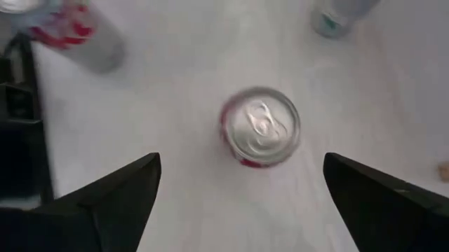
**Question:** How far does the hand have to reach forward to get level with the red can at (261, 127)? Answer in cm. Leave out the unit.
**Answer:** 5.7

**Question:** right of the claw: the red can at (261, 127)? Yes or no?
**Answer:** Yes

